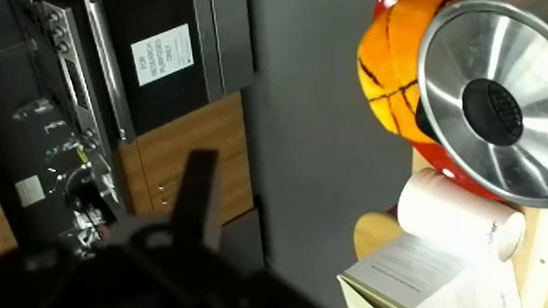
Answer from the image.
- What's the distance from my viewpoint to pixel column 309, row 143?
- It's 11.2 ft away.
- So which is further, pixel column 170, row 77 or pixel column 518, row 262?
- pixel column 170, row 77
- Depth estimate for pixel column 52, row 160, please.
- Somewhere near 12.9 ft.
- How far do you reckon pixel column 309, row 143 is from pixel column 52, row 160?
- Looks like 5.4 ft.
- What's the depth of pixel column 372, row 143 in this frame?
- It's roughly 9.3 ft from the lens.
- farther from camera: pixel column 258, row 55 or pixel column 525, row 214?
- The more distant is pixel column 258, row 55.
